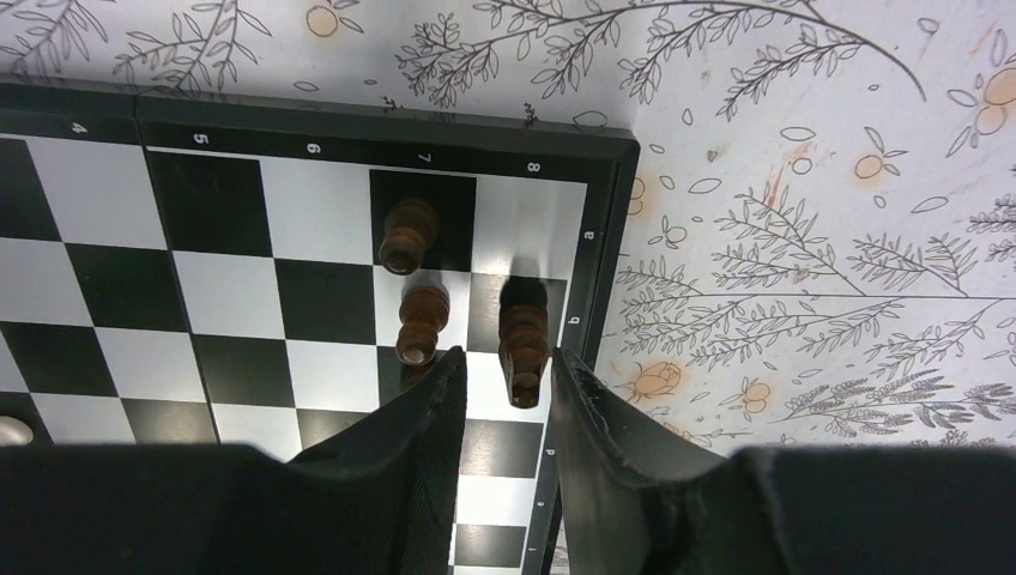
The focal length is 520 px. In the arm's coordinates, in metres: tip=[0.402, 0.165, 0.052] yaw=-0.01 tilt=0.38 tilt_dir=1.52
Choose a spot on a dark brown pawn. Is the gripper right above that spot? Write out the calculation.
Dark brown pawn: at (411, 221)
Going straight down, the gripper lands at: (509, 334)
Offset right in the picture ≈ -0.027 m
Offset up in the picture ≈ 0.036 m
Picture right, in the arm's axes = (cos(yaw), sin(yaw)) = (cos(-0.01), sin(-0.01)) = (1.000, -0.010)
Picture up, in the arm's axes = (-sin(yaw), cos(yaw)) = (0.010, 1.000)
Move = offset right × picture right + offset up × picture up = -0.027 × (1.000, -0.010) + 0.036 × (0.010, 1.000) = (-0.027, 0.036) m
Target = tip + move = (0.402, 0.165) + (-0.027, 0.036) = (0.375, 0.201) m
Length of the move = √((-0.027)² + 0.036²) = 0.045 m
Lined up (within 0.02 m)? 0.045 ≥ 0.02, so no
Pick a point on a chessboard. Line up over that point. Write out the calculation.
Chessboard: at (203, 292)
Going straight down, the gripper lands at: (509, 334)
Offset right in the picture ≈ -0.100 m
Offset up in the picture ≈ 0.008 m
Picture right, in the arm's axes = (cos(yaw), sin(yaw)) = (cos(-0.01), sin(-0.01)) = (1.000, -0.010)
Picture up, in the arm's axes = (-sin(yaw), cos(yaw)) = (0.010, 1.000)
Move = offset right × picture right + offset up × picture up = -0.100 × (1.000, -0.010) + 0.008 × (0.010, 1.000) = (-0.100, 0.009) m
Target = tip + move = (0.402, 0.165) + (-0.100, 0.009) = (0.302, 0.174) m
Length of the move = √((-0.100)² + 0.009²) = 0.100 m
Lined up already (within 0.02 m)? 0.100 ≥ 0.02, so no
